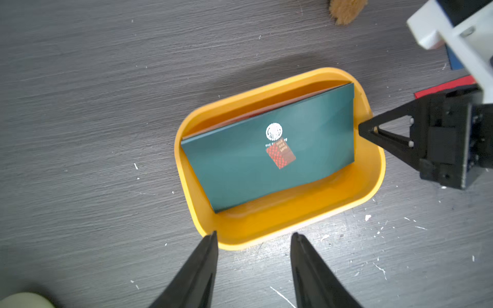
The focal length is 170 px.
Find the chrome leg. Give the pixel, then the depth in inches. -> No chrome leg in view, so I can't say.
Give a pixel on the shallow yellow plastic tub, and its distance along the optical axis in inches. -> (280, 221), 8.6 inches
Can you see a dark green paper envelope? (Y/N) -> Y
